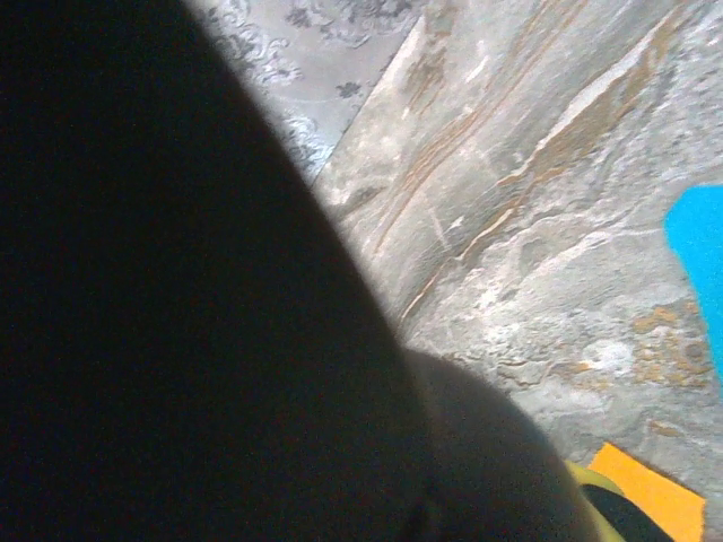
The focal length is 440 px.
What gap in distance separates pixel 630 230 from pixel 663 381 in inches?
1.97

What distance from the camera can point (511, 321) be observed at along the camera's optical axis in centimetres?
18.6

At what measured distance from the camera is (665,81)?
140 millimetres

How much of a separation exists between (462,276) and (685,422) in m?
0.100

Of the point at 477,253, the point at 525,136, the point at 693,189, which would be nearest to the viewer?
the point at 693,189

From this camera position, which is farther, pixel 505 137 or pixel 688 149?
pixel 505 137

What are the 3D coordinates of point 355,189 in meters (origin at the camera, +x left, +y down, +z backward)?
(0.005, -0.052, -0.278)

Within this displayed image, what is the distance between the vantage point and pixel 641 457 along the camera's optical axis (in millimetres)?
146

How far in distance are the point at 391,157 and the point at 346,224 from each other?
0.184 ft

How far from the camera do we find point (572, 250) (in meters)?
0.165

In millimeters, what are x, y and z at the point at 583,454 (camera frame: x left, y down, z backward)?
(-81, 67, -161)

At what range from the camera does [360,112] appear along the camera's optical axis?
27.4 cm

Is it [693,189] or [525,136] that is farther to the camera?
[525,136]

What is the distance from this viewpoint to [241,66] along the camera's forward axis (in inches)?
8.94

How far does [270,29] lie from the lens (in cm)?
21.5

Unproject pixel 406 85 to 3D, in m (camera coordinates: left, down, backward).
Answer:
(-0.024, -0.102, -0.240)

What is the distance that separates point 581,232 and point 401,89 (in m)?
0.132

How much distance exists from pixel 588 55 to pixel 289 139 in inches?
6.92

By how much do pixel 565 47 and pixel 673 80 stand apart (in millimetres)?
44

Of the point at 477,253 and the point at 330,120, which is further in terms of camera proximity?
the point at 330,120

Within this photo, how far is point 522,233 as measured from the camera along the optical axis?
0.182 m

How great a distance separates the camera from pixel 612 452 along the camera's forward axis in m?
0.152

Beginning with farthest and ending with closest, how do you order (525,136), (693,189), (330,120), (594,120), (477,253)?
(330,120)
(477,253)
(525,136)
(594,120)
(693,189)
